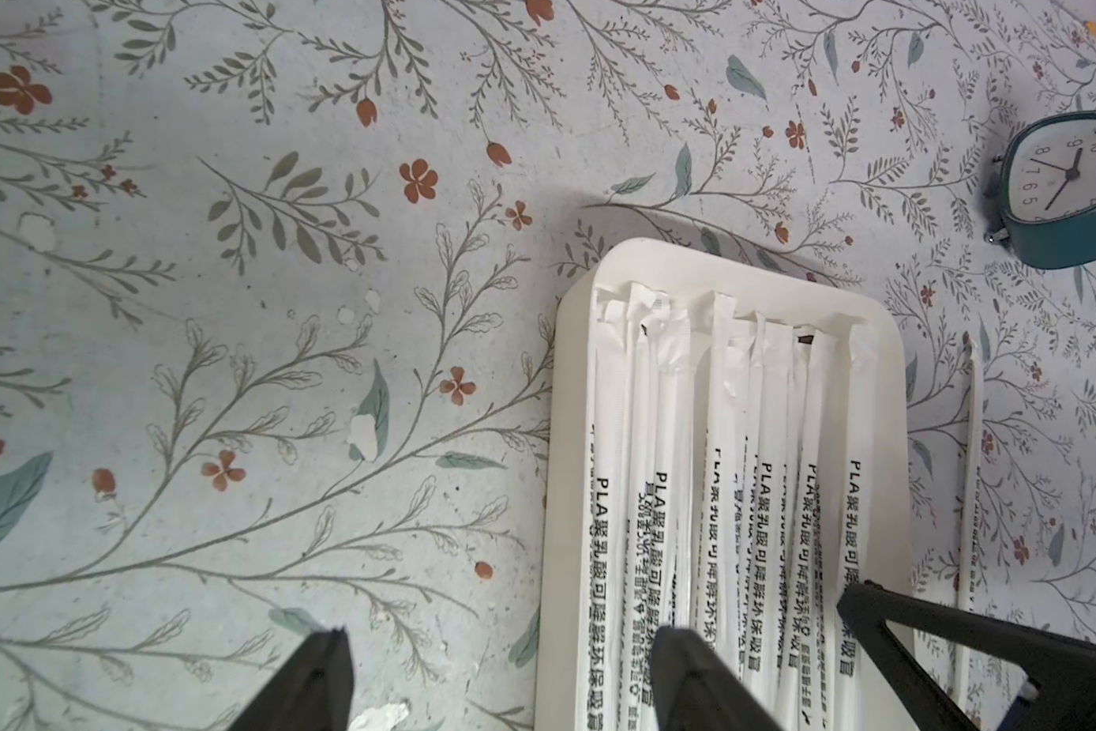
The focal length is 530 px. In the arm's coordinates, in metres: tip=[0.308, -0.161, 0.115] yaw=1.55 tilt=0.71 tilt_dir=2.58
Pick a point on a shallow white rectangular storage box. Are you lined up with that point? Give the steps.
Shallow white rectangular storage box: at (681, 272)
Going straight down, the gripper lands at: (401, 542)
Error right in the picture ≈ 0.106 m
Error up in the picture ≈ 0.098 m
Picture right, in the arm's axes = (cos(yaw), sin(yaw)) = (cos(1.55), sin(1.55)) = (0.021, 1.000)
Picture up, in the arm's axes = (-sin(yaw), cos(yaw)) = (-1.000, 0.021)
Move = error right × picture right + error up × picture up = 0.106 × (0.021, 1.000) + 0.098 × (-1.000, 0.021) = (-0.096, 0.108) m
Target = tip + move = (0.308, -0.161) + (-0.096, 0.108) = (0.212, -0.053) m
Distance to move = √((-0.096)² + 0.108²) = 0.144 m
Lined up (within 0.02 m)? 0.144 ≥ 0.02, so no
